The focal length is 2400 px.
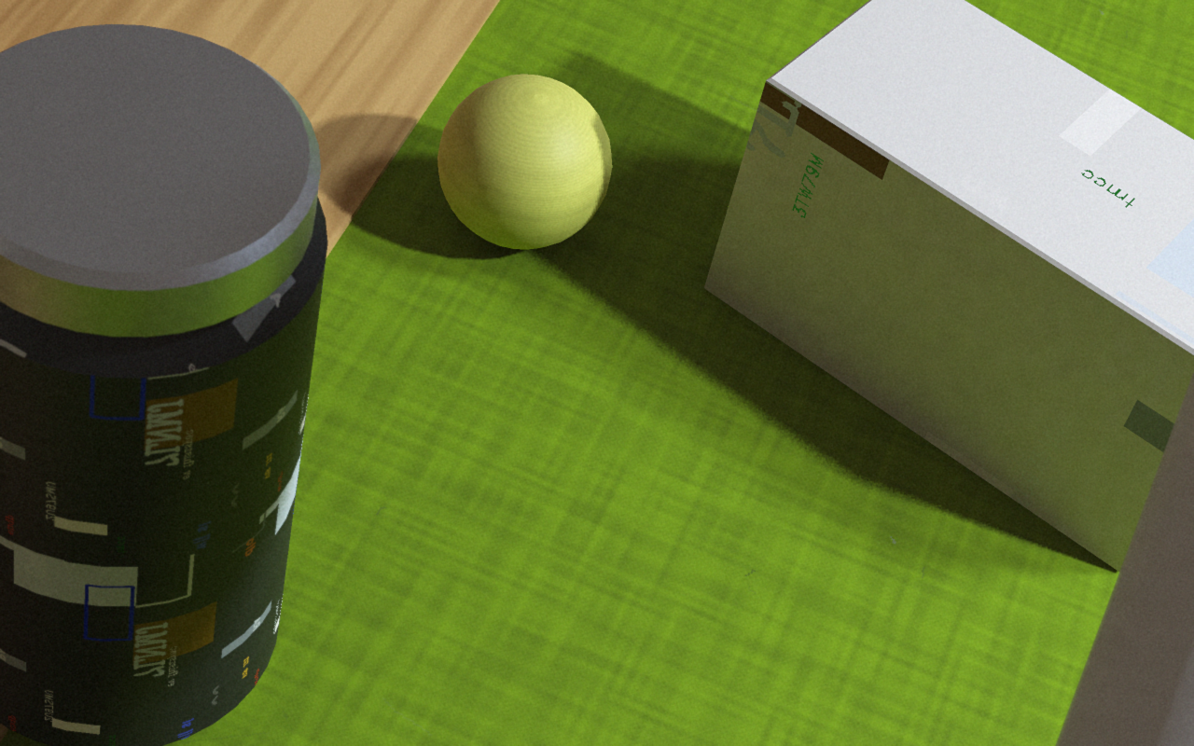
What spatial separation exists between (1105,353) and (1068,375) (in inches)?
0.51

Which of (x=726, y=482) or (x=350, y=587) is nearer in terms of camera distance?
(x=350, y=587)

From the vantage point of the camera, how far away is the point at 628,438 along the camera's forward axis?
56.6 cm

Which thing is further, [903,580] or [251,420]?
[903,580]

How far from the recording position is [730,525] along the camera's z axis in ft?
1.81

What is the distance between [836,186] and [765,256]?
0.113ft

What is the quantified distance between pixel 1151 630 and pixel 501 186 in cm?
33.6

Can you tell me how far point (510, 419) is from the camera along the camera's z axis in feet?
1.85

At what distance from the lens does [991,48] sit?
57.2cm

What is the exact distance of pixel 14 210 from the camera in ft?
1.27

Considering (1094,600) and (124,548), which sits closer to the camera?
(124,548)

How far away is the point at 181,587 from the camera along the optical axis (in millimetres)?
442

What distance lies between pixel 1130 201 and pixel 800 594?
116 millimetres

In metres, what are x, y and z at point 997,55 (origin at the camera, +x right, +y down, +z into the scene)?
(0.095, -0.075, 0.571)

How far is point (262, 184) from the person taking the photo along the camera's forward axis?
1.314 ft

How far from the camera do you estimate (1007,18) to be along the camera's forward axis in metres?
0.70

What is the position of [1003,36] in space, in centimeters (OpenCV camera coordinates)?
(9.7, -8.1, 57.6)
